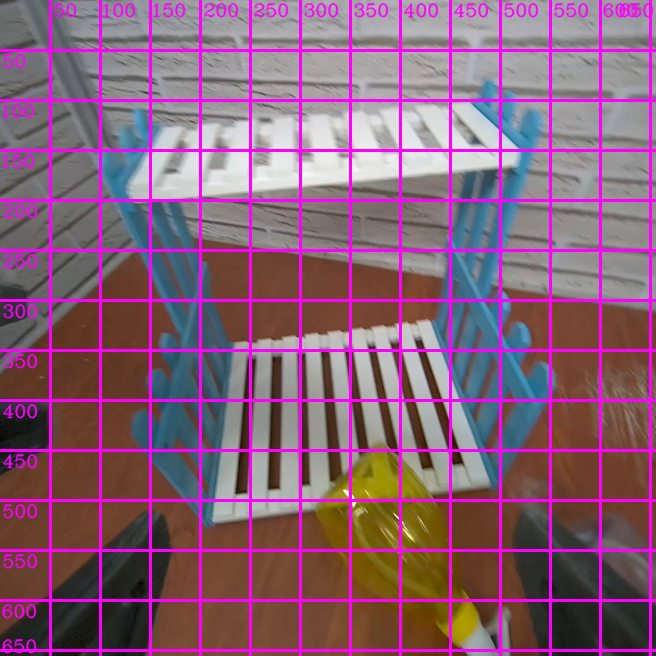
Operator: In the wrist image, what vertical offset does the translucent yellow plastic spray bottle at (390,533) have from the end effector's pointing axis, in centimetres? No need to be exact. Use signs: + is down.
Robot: +17
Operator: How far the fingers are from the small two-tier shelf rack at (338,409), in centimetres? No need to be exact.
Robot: 35
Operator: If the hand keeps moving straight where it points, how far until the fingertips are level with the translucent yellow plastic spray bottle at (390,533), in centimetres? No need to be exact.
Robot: 12
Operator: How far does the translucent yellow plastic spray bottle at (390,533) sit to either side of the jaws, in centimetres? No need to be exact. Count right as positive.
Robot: +3
